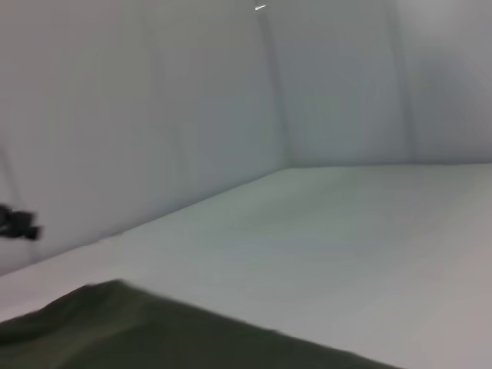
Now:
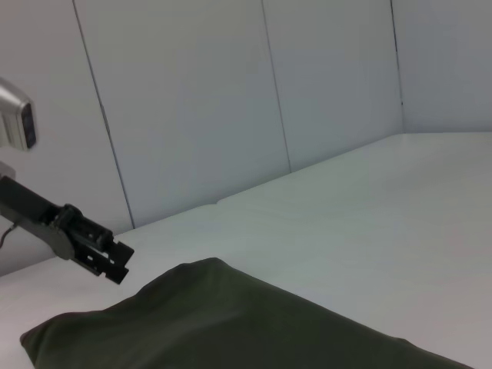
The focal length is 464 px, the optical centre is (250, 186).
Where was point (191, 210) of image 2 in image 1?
[93, 239]
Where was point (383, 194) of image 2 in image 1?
[270, 219]
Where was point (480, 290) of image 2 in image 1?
[334, 289]
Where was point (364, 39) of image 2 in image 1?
[255, 84]
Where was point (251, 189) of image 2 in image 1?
[153, 218]
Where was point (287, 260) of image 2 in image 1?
[185, 278]
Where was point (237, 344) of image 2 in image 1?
[138, 346]
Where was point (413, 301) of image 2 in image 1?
[284, 301]
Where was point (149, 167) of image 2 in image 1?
[51, 199]
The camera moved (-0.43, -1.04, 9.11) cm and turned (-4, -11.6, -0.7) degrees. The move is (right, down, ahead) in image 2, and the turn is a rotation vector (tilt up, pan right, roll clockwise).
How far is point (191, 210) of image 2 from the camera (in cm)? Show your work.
In image 1: (93, 239)
Lens distortion: small
Corrected for the turn = (93, 239) rotated by (4, 11.6, 0.7) degrees = (192, 203)
Parallax in y = 203 − 210 = -7 px, too small to triangulate
Depth ≈ 90.6 cm
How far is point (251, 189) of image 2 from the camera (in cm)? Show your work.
In image 1: (153, 218)
Lens distortion: small
Corrected for the turn = (153, 218) rotated by (4, 11.6, 0.7) degrees = (248, 185)
Parallax in y = 185 − 189 = -4 px, too small to triangulate
Depth ≈ 97.8 cm
